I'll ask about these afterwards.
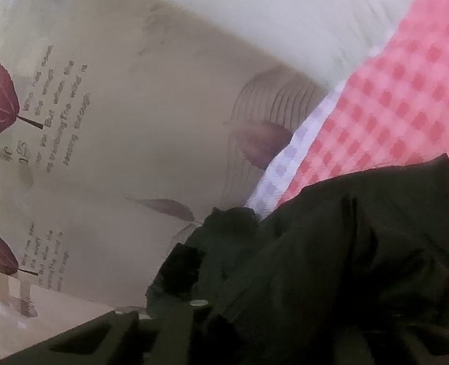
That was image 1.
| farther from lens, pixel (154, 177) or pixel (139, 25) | pixel (154, 177) |
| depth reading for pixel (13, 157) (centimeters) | 40.1 |
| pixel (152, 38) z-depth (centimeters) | 32.9 |
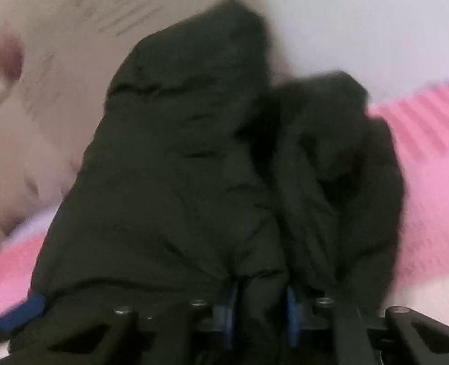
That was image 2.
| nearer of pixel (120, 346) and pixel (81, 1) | pixel (120, 346) |
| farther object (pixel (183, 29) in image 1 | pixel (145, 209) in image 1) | pixel (145, 209) in image 1 |
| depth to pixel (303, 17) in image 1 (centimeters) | 30.2 |
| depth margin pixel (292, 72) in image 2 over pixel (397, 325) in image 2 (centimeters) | 34.8 |
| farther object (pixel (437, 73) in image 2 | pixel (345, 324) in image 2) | pixel (437, 73) in image 2 |
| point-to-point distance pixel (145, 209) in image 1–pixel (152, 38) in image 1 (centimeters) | 22.5 |
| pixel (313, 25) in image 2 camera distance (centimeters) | 37.9 |
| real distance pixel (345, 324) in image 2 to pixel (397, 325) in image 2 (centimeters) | 1.4 |
